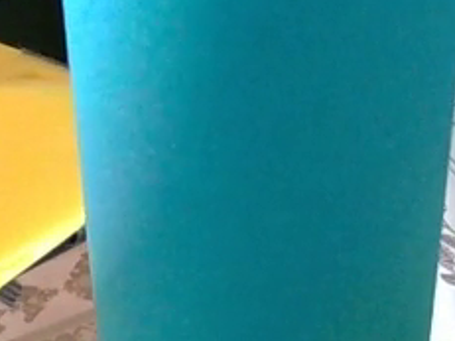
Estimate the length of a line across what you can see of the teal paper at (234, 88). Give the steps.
True span ≈ 3.1 cm
Endpoints: (75, 88), (452, 88)
Apparent span = 452 - 75 = 377 px
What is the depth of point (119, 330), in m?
0.071
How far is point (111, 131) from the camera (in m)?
0.063
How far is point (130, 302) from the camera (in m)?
0.068
